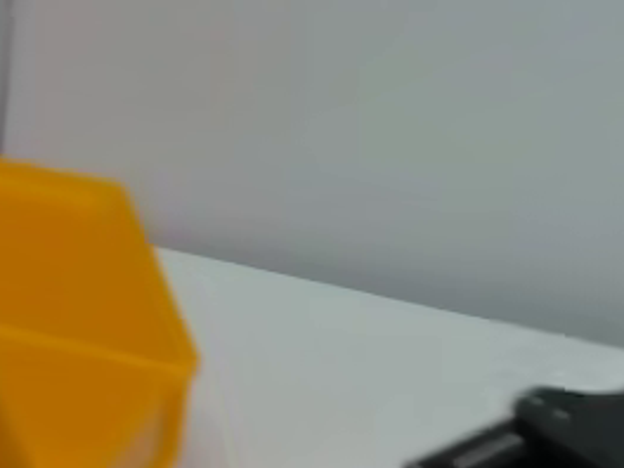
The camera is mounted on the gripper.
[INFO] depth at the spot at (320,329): 74.1 centimetres
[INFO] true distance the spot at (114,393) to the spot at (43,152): 35.4 centimetres
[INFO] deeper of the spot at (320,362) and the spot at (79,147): the spot at (79,147)
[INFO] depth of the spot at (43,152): 83.8 centimetres
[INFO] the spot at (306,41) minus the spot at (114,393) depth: 29.0 centimetres
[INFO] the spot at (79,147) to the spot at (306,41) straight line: 14.8 centimetres
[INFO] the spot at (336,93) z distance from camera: 80.8 centimetres
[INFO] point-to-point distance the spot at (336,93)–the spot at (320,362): 17.8 centimetres
